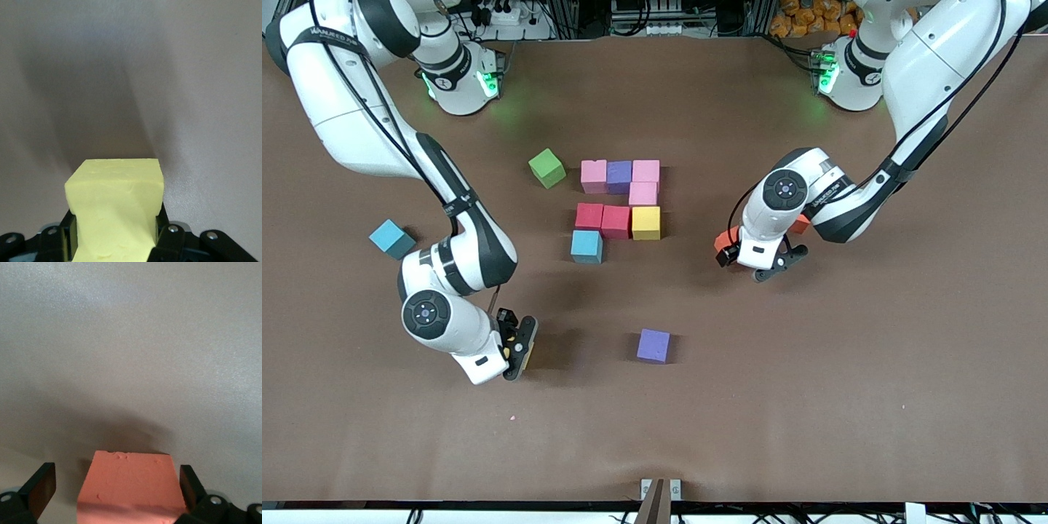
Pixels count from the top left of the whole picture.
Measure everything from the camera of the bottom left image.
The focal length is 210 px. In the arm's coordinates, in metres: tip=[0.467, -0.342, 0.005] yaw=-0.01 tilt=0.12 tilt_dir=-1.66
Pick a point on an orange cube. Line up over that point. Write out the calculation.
Orange cube: pixel (130, 489)
Where the gripper would land: (117, 475)
Offset right in the picture ~ 0.011 m
Offset up in the picture ~ 0.011 m (measured in the arm's xy plane; from this camera angle, the point appears below the landing spot)
Picture right, in the arm's axes = (cos(yaw), sin(yaw)) = (cos(-0.01), sin(-0.01)) = (1.000, -0.010)
Picture up, in the arm's axes = (-sin(yaw), cos(yaw)) = (0.010, 1.000)
Move = offset right * picture right + offset up * picture up = 0.011 * (1.000, -0.010) + 0.011 * (0.010, 1.000) = (0.011, 0.011) m
Target = tip + move = (0.467, -0.342) + (0.011, 0.011) = (0.478, -0.331) m
Distance to move = sqrt(0.011**2 + 0.011**2) = 0.016 m
Lined up already (within 0.02 m)? 0.016 < 0.02, so yes
